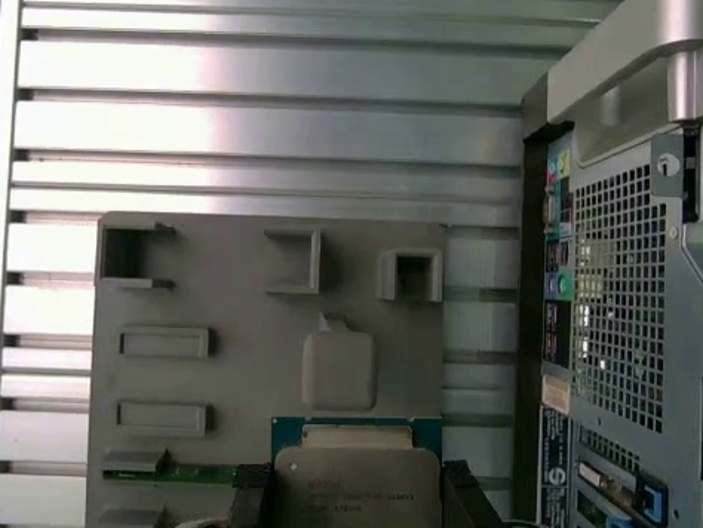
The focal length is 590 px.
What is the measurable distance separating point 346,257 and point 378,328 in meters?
0.05

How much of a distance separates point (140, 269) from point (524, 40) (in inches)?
11.34

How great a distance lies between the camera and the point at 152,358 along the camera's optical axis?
0.36 meters

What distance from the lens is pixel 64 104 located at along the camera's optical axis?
1.213ft

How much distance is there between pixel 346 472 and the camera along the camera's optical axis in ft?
0.49

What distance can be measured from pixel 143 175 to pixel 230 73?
8.7 centimetres

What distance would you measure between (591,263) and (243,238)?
20.0cm

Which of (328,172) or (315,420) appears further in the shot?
(328,172)

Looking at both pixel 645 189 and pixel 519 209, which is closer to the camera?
pixel 645 189

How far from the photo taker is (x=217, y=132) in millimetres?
375

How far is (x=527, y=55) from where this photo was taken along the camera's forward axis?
0.39 metres

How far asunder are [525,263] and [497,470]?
0.13 meters

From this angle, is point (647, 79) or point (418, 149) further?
point (418, 149)

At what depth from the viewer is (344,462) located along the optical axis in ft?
0.49

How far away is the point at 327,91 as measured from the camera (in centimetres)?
37.9

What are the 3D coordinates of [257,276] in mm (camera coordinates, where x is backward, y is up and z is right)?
(-367, -8, -59)

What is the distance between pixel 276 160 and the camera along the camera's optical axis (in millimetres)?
377

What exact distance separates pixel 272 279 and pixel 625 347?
200 millimetres

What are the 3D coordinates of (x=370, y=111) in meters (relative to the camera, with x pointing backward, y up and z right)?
(-0.381, 0.098, 0.012)

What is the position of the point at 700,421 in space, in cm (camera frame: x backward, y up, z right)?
(-21.4, -5.6, 12.4)

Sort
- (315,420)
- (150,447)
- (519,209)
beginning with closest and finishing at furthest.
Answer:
(315,420)
(150,447)
(519,209)

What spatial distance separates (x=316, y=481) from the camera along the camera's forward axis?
0.15 m

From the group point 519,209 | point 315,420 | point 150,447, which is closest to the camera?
point 315,420
